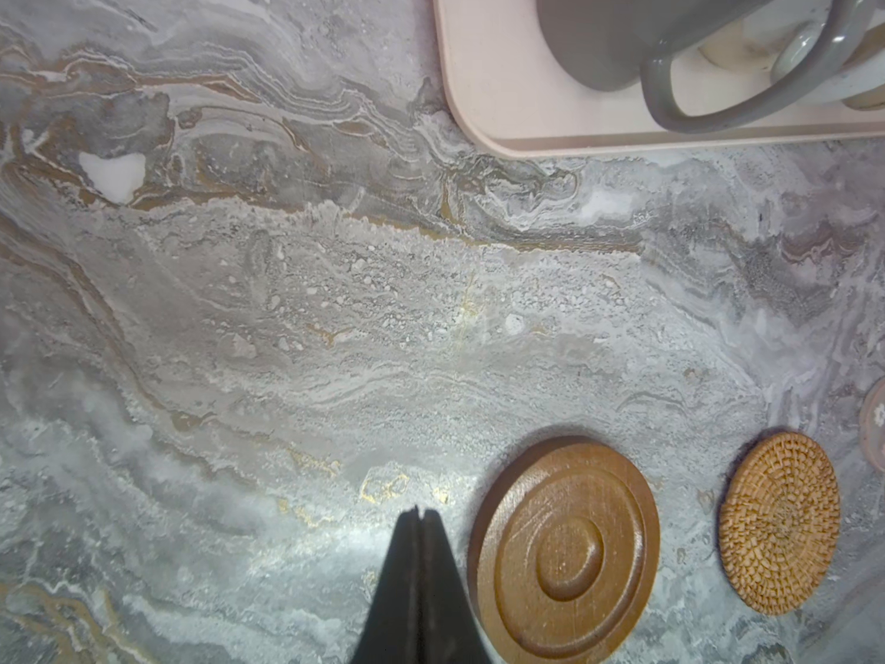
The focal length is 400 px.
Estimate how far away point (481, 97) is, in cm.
18.9
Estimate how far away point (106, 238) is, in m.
0.148
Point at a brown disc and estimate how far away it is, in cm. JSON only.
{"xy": [564, 542], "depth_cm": 20.6}
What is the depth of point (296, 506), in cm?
16.9
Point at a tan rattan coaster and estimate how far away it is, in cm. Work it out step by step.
Location: (781, 512)
Endpoints: (751, 607), (808, 438)
Span in the image = √((808 - 751)² + (607 - 438)²) = 178 px
True span ≈ 10.6 cm
Distance from the camera = focal length × true span / span in the image = 400 × 10.6 / 178 = 23.8 cm
